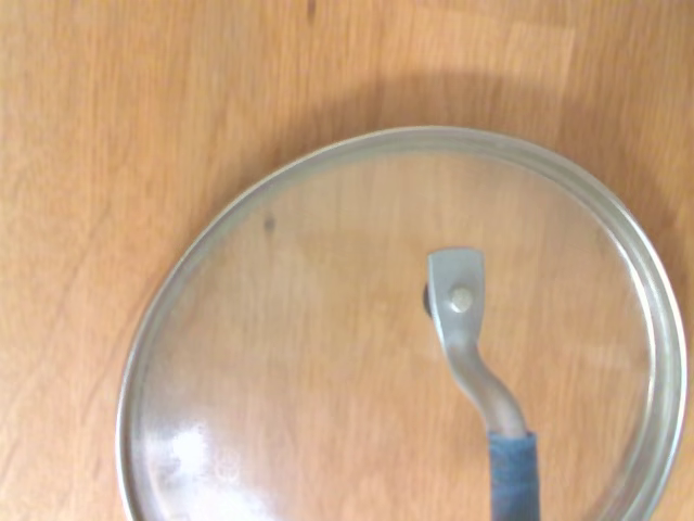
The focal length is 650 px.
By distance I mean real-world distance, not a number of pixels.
**Question:** dist pixel x=282, y=307 to pixel x=448, y=135? A rough figure will do.
**Answer:** Roughly 76 mm

**Question:** How far is pixel x=282, y=307 from me, looking through this camera? A rough figure will do.
**Answer:** Roughly 209 mm

**Question:** So how far away from us is pixel x=441, y=90 in this picture? A rough figure will do.
**Answer:** Roughly 202 mm

**Question:** Report the depth value at pixel x=382, y=125. A rough figure will do.
**Answer:** Roughly 202 mm

**Question:** distance from camera to pixel x=478, y=124? A rough figure will do.
**Answer:** Roughly 208 mm

**Question:** What distance separates pixel x=278, y=106 from the camera? A rough figure will do.
**Answer:** Roughly 191 mm

**Question:** Less than 370 mm between the lens and pixel x=448, y=135? (yes/no)
**Answer:** Yes

**Question:** Please estimate how far pixel x=441, y=90 lies from pixel x=478, y=124. A rough figure will do.
**Answer:** Roughly 17 mm

